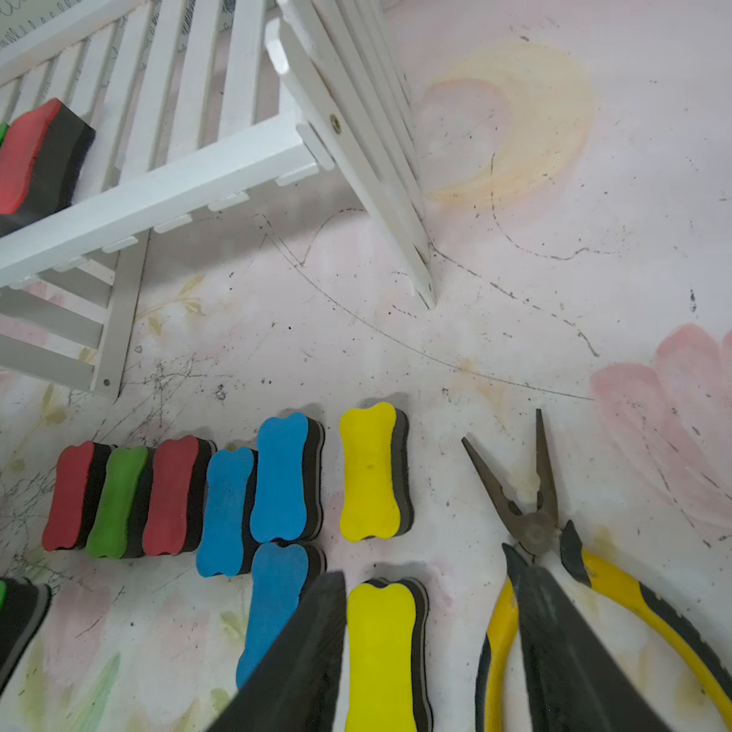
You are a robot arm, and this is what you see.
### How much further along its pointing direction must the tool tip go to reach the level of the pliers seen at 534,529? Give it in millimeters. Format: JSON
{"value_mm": 86}

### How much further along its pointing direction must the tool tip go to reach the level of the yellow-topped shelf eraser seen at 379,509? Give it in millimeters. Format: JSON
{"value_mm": 104}

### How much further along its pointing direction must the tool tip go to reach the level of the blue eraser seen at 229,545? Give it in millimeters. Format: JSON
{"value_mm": 112}

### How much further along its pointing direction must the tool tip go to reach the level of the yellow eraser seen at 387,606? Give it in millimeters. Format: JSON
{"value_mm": 72}

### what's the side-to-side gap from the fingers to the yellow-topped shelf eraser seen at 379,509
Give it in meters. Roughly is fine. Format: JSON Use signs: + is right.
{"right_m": -0.03}

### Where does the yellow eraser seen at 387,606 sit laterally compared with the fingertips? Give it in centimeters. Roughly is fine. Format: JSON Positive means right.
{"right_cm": -2}

